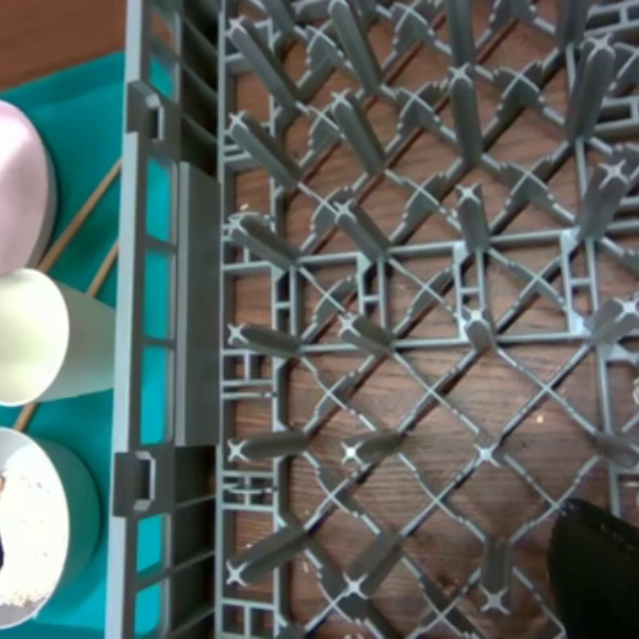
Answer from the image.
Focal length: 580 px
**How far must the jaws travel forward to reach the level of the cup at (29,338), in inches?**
8.6 inches.

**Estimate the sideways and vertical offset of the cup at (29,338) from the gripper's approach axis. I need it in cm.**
13.9 centimetres to the left / 7.5 centimetres down.

